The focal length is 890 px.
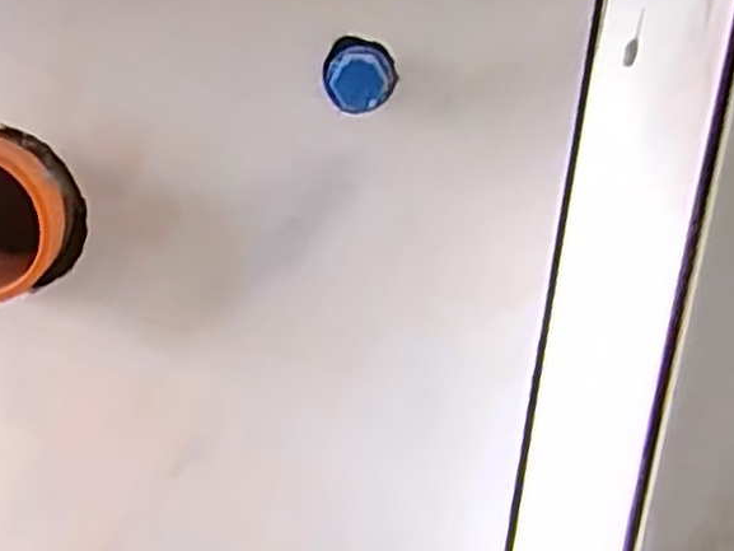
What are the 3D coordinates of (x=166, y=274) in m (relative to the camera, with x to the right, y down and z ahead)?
(-0.085, -0.001, 0.368)

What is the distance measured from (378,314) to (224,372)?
0.071 meters

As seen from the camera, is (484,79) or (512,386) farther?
(512,386)

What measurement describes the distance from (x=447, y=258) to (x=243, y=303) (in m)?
0.086

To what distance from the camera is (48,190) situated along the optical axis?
34.6 cm

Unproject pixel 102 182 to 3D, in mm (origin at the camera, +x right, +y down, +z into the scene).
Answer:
(-108, -38, 353)

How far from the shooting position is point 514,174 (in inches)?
13.23

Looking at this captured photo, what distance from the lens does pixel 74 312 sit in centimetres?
37.1

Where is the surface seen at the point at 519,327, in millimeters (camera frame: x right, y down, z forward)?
(58, 20, 359)

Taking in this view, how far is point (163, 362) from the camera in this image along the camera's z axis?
37.8cm

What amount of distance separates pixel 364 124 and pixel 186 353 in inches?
4.89

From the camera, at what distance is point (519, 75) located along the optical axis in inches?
12.80

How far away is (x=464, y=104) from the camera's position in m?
0.333

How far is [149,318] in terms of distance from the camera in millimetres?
373

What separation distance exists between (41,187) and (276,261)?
0.099 metres

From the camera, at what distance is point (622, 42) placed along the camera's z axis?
285 mm

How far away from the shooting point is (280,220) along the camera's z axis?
0.357m

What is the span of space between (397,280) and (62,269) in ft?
0.464

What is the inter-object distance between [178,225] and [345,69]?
0.094 meters
